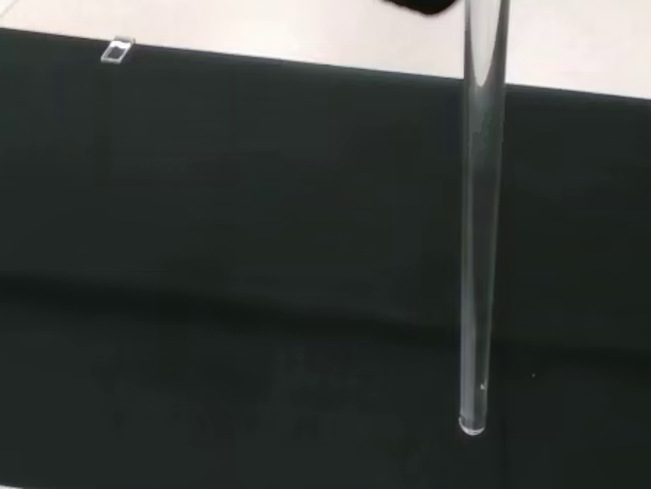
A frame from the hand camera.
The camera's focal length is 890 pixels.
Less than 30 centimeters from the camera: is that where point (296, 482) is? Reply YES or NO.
NO
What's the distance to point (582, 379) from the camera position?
53.3 centimeters
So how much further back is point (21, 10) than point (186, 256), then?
188.5 centimeters
